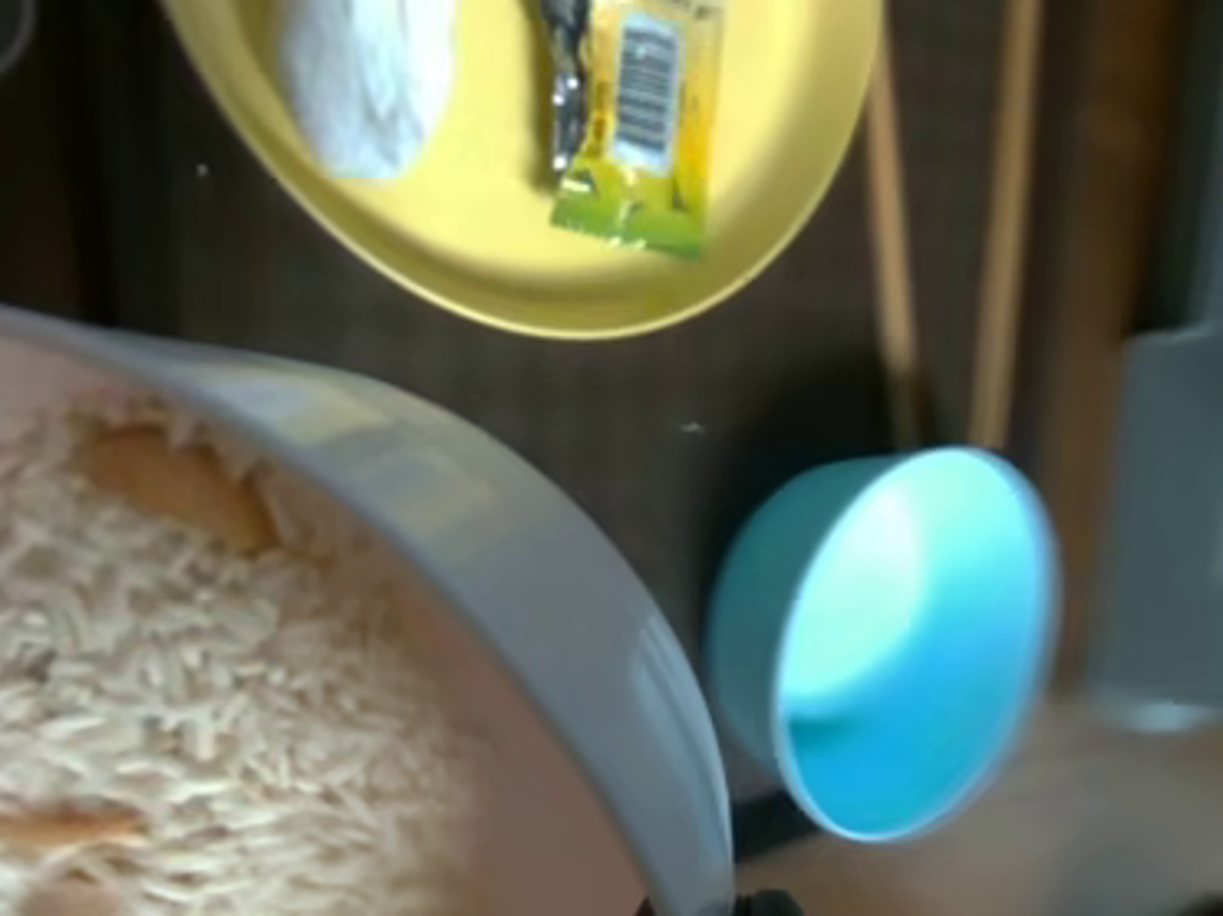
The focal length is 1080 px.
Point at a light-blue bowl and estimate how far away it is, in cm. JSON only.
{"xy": [885, 594], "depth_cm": 37.4}
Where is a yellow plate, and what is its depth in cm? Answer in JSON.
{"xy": [453, 232], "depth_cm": 24.8}
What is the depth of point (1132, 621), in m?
0.449
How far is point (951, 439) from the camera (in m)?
0.397
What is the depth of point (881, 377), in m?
0.363
